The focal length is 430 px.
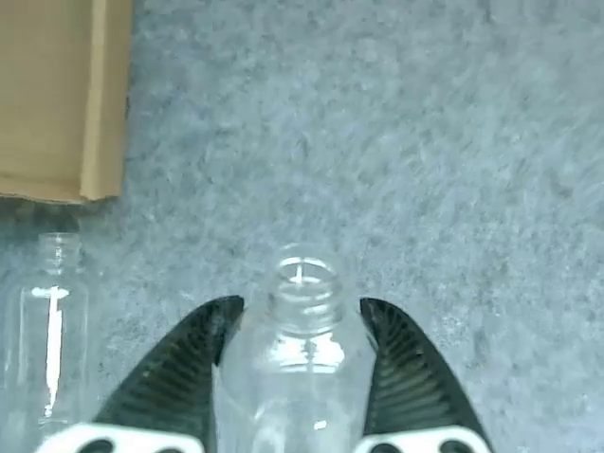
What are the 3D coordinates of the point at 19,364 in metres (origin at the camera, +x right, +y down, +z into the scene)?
(-0.155, 0.076, 0.238)

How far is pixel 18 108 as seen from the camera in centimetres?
22.0

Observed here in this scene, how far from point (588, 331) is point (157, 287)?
257 mm

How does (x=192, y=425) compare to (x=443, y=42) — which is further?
(x=443, y=42)

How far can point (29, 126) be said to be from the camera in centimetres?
22.2

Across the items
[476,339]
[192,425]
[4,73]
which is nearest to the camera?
[192,425]

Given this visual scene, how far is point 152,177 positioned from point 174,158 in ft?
0.052

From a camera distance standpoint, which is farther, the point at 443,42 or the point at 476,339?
the point at 476,339

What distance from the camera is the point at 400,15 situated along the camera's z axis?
0.742 feet

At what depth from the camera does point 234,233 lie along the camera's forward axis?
0.775 feet

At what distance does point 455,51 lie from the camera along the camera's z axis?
0.756ft

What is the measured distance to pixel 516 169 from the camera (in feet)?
0.793

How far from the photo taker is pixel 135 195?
0.230m

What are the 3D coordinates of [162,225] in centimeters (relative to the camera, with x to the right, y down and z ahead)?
(-7.5, -0.1, 23.3)

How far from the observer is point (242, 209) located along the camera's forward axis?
0.235 metres

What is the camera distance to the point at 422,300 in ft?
0.817

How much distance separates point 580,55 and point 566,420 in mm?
221

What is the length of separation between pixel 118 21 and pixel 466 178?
19.4 cm

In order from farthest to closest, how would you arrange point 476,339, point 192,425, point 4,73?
1. point 476,339
2. point 4,73
3. point 192,425

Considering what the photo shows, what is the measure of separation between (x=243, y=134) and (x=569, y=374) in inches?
9.64

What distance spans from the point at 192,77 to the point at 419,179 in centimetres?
13.4

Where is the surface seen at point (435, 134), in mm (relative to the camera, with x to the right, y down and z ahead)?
(74, -51, 236)
